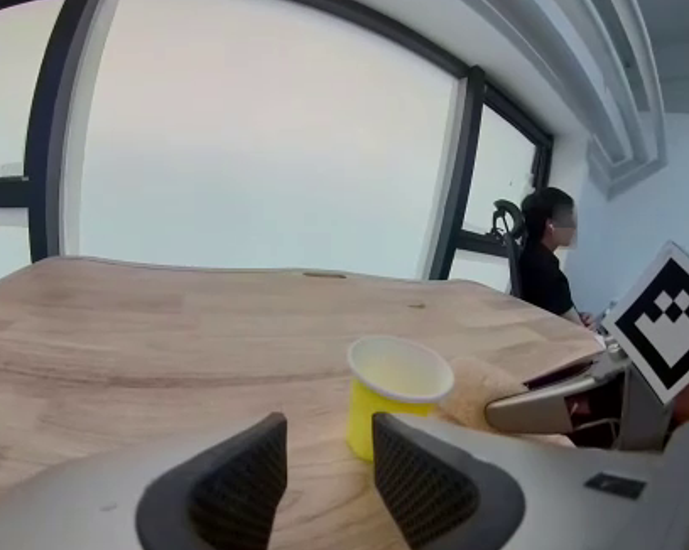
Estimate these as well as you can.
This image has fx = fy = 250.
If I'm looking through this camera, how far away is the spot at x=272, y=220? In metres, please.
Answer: Around 0.903 metres
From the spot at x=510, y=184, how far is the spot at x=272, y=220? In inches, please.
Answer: Around 55.6 inches
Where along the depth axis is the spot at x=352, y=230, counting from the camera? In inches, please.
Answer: Around 41.5 inches
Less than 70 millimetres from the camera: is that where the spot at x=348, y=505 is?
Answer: No
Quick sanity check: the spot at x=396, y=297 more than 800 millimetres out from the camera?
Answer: No
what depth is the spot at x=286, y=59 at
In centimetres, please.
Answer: Around 74.2 centimetres
